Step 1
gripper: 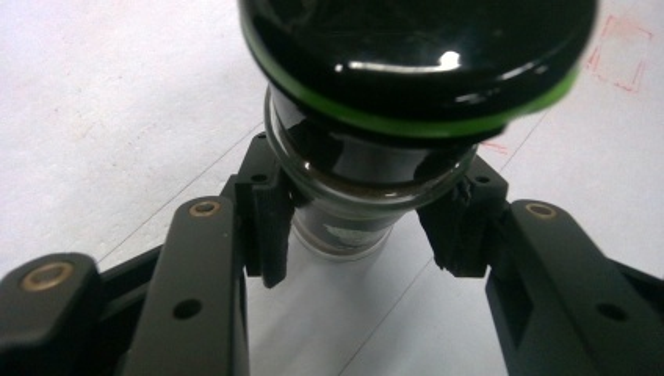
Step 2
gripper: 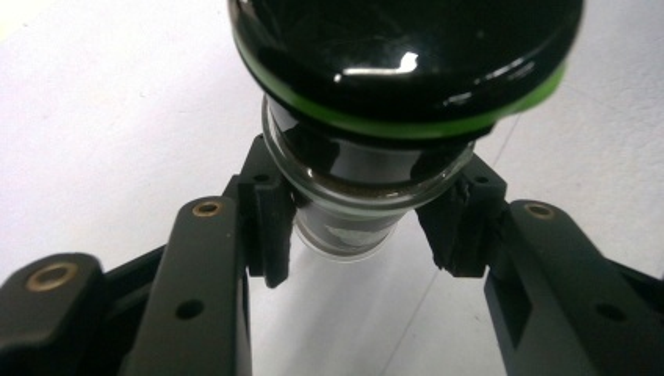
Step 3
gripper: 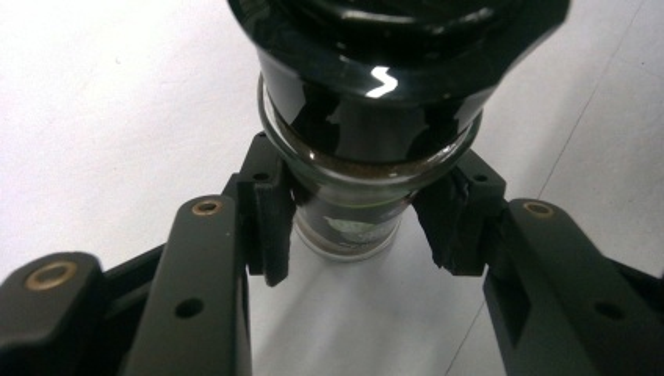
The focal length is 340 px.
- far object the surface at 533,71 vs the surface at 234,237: the surface at 533,71
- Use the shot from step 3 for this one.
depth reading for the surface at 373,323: 0.12 m
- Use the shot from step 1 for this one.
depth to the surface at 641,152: 0.15 m
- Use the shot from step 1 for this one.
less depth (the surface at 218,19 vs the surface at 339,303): the surface at 339,303
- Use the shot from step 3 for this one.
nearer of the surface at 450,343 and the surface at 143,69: the surface at 450,343
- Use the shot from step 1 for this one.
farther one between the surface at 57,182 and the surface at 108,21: the surface at 108,21
